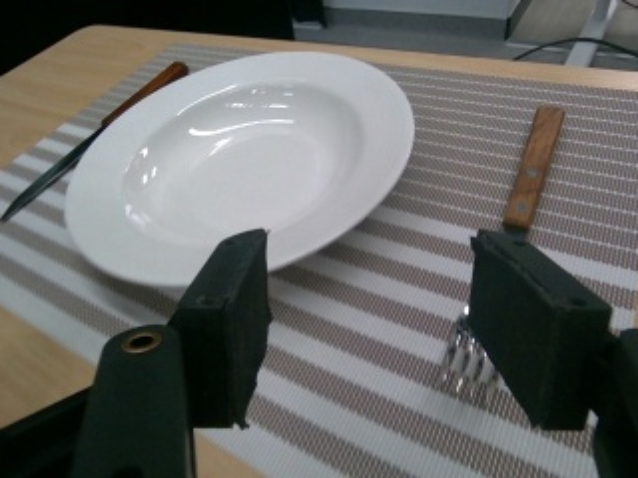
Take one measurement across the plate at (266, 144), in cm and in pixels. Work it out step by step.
Physical span: about 20.4 cm
Edge pixels: (65, 222), (412, 116)
Span in the image = sqrt((412 - 65)^2 + (222 - 116)^2) = 363 px
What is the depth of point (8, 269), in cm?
27.6
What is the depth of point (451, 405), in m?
0.176
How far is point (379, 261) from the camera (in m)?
0.229
